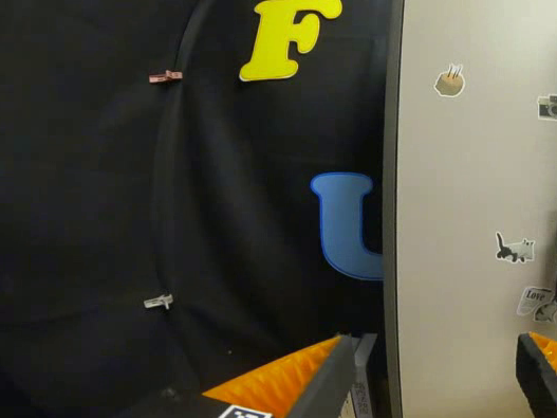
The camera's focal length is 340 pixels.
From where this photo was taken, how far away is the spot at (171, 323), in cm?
98.8
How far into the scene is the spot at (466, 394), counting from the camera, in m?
0.383
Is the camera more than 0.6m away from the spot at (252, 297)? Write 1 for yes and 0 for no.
1
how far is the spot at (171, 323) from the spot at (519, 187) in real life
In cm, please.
102.1
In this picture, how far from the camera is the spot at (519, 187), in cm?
31.9
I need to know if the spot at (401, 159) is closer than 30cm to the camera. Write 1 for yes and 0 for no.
0
